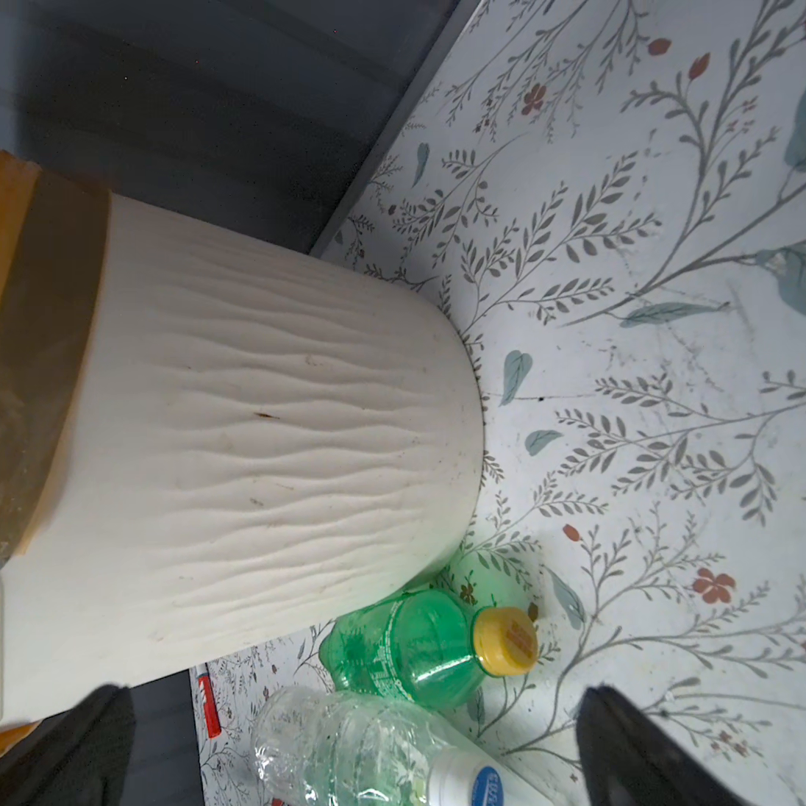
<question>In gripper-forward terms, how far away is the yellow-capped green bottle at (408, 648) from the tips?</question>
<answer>13.2 centimeters or so.</answer>
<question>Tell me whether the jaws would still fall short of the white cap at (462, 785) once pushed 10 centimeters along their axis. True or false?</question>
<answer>False.</answer>
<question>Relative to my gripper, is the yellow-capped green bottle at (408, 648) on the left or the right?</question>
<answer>The yellow-capped green bottle at (408, 648)? right.</answer>
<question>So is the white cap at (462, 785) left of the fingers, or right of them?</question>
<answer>Hmm, right.</answer>
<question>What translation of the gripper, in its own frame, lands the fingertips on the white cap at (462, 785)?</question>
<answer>In the end effector's own frame, reaching the white cap at (462, 785) takes a move of 4.8 centimeters to the right, 13.9 centimeters down and 6.6 centimeters forward.</answer>
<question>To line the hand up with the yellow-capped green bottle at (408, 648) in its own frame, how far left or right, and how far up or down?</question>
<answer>It's 3.1 centimeters to the right and 13.6 centimeters down in the gripper's frame.</answer>
